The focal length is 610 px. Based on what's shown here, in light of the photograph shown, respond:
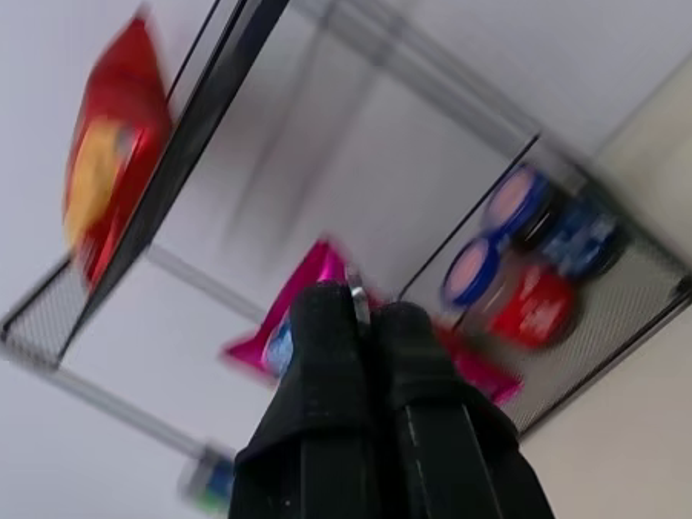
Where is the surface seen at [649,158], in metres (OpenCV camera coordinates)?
(0.231, -0.076, 0.481)

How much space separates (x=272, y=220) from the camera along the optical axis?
2.043ft

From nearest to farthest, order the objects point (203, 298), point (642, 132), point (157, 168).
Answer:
1. point (157, 168)
2. point (642, 132)
3. point (203, 298)

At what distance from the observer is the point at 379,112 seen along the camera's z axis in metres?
0.562

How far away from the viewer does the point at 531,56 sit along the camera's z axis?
1.746 feet

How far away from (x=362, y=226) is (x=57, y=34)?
334mm

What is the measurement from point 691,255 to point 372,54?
0.987 feet

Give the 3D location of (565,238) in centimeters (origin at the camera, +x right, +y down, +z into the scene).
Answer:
(15.2, -1.4, 43.4)

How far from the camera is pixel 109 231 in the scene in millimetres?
403

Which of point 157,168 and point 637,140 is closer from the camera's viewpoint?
point 157,168

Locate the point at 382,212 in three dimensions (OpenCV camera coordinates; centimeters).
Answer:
(3.6, -4.6, 60.7)

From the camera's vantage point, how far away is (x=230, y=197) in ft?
2.012

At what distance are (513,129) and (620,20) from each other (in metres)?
0.116

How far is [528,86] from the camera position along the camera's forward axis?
54.4 cm

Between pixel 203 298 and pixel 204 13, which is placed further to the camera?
pixel 203 298

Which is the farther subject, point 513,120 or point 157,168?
point 513,120

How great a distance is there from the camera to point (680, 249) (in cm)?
39.3

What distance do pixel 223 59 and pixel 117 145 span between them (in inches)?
3.80

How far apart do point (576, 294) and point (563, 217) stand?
58 mm

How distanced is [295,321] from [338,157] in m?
0.508

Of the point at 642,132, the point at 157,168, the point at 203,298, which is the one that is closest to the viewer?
the point at 157,168

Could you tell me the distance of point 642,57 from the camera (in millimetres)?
528

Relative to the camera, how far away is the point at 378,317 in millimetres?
92
